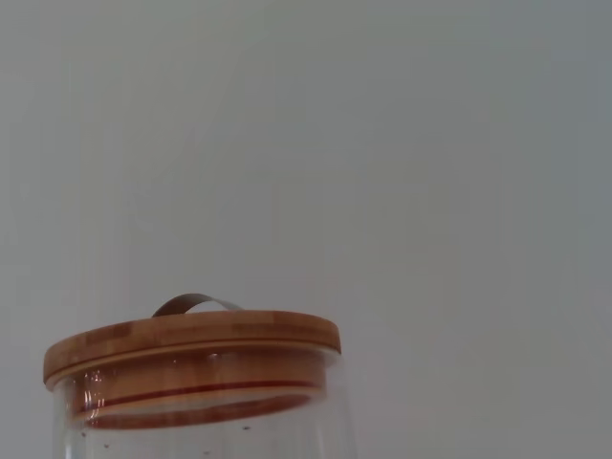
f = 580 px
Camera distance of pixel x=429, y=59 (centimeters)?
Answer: 43.6 cm
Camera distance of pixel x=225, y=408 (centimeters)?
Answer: 30.4 cm
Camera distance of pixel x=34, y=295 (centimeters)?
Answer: 51.1 cm
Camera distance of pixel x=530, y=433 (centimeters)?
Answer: 36.6 cm
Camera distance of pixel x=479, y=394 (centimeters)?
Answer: 38.1 cm
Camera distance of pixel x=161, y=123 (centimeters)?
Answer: 49.8 cm
